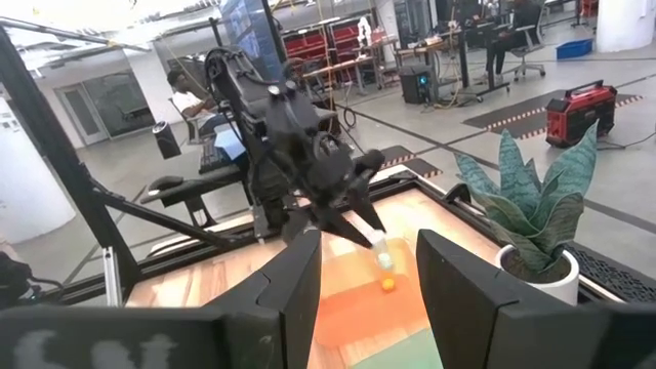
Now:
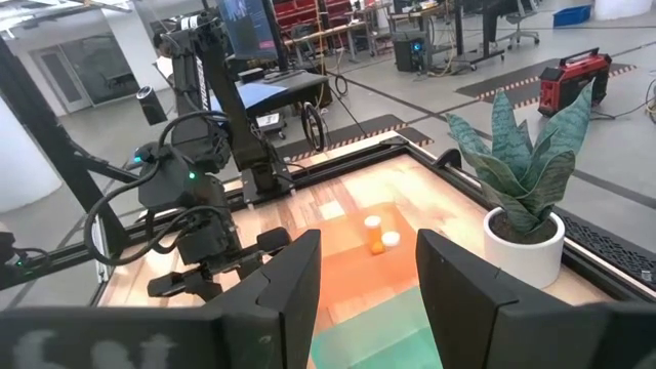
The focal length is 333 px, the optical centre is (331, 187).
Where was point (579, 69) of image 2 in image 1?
[585, 100]
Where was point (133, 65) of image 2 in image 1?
[150, 99]
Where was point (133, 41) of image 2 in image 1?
[151, 78]
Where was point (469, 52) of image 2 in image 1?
[475, 85]
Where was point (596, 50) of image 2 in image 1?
[600, 82]
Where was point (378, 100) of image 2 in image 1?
[386, 132]
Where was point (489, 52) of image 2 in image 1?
[494, 85]
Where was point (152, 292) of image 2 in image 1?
hidden
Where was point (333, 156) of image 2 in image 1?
hidden
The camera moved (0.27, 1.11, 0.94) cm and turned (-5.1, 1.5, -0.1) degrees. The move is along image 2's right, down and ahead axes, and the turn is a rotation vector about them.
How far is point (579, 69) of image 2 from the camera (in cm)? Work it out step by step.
Match in image 1: (585, 100)
Lens distortion: small
Corrected for the turn = (585, 100) rotated by (5.1, -1.5, 0.1) degrees = (578, 70)
Parallax in x = 578 − 579 = -1 px, too small to triangulate
Depth ≈ 287.5 cm
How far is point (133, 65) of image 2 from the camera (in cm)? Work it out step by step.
Match in image 1: (150, 99)
Lens distortion: small
Corrected for the turn = (150, 99) rotated by (5.1, -1.5, 0.1) degrees = (133, 64)
Parallax in y = 64 − 65 = -1 px, too small to triangulate
Depth ≈ 494.5 cm
